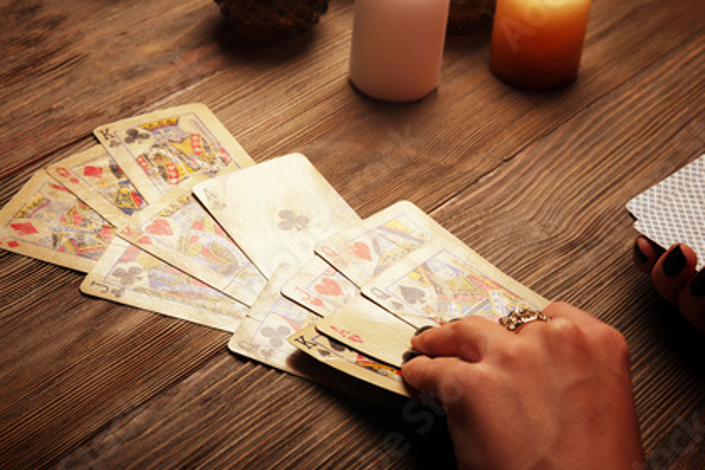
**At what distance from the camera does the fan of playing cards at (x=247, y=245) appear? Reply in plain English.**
Measured from the camera, the fan of playing cards at (x=247, y=245) is 55.6 centimetres away.

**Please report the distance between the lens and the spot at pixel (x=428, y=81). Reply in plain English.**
The camera's distance to the spot at pixel (x=428, y=81) comes out to 64.8 centimetres.

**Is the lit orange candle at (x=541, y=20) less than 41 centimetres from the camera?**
no

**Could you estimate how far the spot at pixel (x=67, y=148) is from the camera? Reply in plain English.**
The estimated depth of the spot at pixel (x=67, y=148) from the camera is 60.3 centimetres.

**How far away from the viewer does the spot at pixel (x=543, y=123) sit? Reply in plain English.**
The scene depth at the spot at pixel (x=543, y=123) is 64.5 centimetres.

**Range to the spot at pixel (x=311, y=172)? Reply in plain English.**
In this image, the depth of the spot at pixel (x=311, y=172) is roughly 59.4 centimetres.

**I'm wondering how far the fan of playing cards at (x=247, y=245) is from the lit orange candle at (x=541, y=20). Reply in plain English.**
As the crow flies, the lit orange candle at (x=541, y=20) to the fan of playing cards at (x=247, y=245) is 21.0 centimetres.

